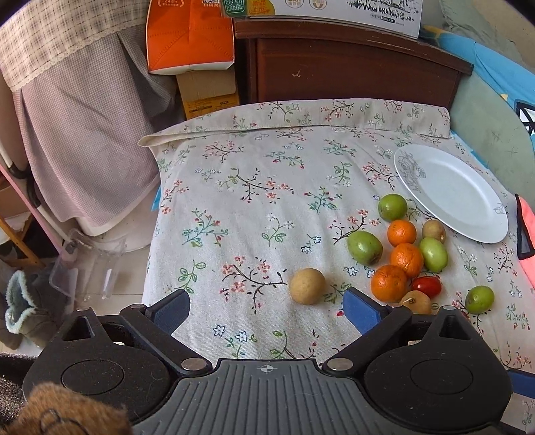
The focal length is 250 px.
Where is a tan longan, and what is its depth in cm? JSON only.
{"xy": [307, 286], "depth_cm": 18.1}
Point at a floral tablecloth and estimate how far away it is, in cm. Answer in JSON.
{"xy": [253, 187], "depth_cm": 28.2}
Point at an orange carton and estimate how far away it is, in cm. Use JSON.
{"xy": [188, 36], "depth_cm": 33.8}
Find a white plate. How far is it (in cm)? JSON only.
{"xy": [451, 192], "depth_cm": 27.6}
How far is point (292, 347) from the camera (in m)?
0.172
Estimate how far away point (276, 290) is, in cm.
20.2
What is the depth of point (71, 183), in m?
0.382
